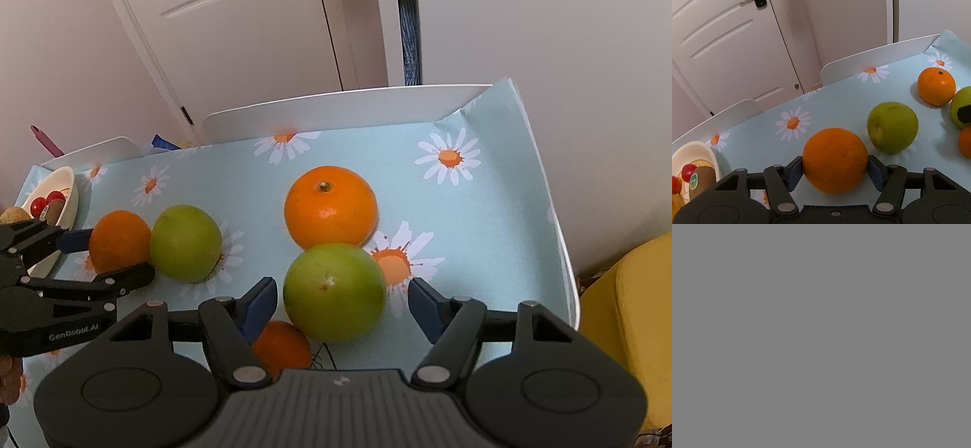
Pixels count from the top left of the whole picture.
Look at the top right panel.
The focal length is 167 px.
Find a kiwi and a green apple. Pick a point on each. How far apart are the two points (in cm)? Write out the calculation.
Kiwi: at (702, 181), depth ~ 13.8 cm
Green apple: at (893, 126), depth ~ 14.7 cm
Gap in the image plane ~ 21.8 cm
Depth gap = 14.7 - 13.8 = 0.9 cm
Total distance = sqrt(gap in the image plane**2 + depth gap**2) = sqrt(21.8**2 + 0.9**2) = 21.8 cm
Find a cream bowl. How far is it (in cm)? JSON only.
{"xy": [707, 149], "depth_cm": 17.6}
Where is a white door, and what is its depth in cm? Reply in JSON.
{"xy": [726, 40], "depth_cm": 77.8}
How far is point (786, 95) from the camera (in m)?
1.284
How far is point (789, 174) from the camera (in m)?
0.108
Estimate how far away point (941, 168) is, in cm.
15.2
